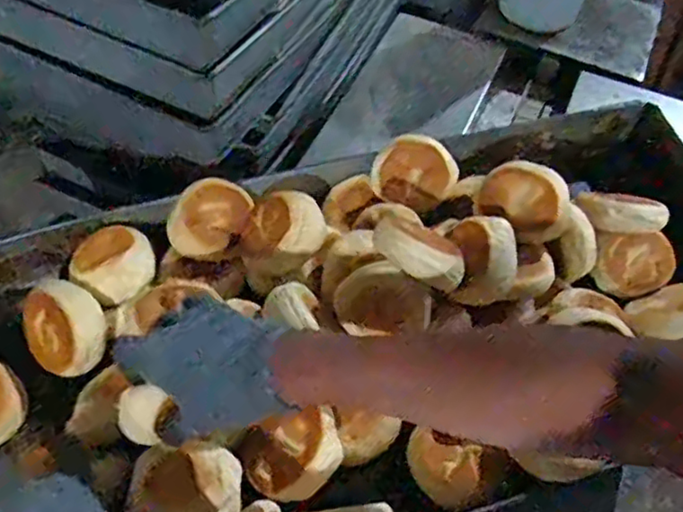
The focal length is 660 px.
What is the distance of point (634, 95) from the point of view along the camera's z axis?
89.1 cm

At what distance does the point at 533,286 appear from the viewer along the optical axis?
0.618m

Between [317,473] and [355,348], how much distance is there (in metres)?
0.109

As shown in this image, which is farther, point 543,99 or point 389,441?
point 543,99

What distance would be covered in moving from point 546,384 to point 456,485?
118 mm

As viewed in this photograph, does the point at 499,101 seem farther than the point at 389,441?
Yes

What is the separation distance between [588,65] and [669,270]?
15.40 inches

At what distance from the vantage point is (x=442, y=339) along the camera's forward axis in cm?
59.0

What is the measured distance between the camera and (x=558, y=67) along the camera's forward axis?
36.67 inches

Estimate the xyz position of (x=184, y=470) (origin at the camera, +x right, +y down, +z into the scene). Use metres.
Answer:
(-0.123, 0.169, 0.540)

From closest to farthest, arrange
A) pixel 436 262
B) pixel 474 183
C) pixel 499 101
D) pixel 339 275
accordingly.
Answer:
1. pixel 436 262
2. pixel 339 275
3. pixel 474 183
4. pixel 499 101

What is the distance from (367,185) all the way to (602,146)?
0.943ft

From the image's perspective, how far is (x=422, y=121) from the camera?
2.860 feet

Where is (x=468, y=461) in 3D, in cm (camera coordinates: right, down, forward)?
(10.9, 17.5, 56.6)

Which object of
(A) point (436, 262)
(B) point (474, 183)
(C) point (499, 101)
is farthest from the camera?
(C) point (499, 101)

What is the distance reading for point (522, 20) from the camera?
1.019 m

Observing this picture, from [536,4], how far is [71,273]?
2.525 ft

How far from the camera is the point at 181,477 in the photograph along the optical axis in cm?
53.3

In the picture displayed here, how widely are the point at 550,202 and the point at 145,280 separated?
40.5 cm

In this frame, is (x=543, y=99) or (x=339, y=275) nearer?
(x=339, y=275)

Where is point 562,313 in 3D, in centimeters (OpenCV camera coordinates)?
(20.2, 5.3, 60.0)

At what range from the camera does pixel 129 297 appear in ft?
2.158

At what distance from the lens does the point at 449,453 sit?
57.2cm
